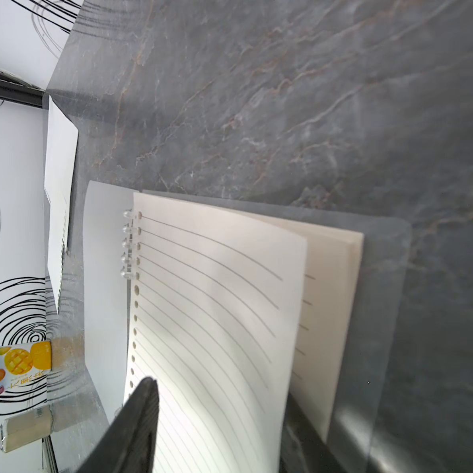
Give the up/down error between the gripper's forward axis and the lined page at pixel (217, 284), measured in the wrist camera view. I need it in millimetres. No need to be exact.
Up 18 mm.
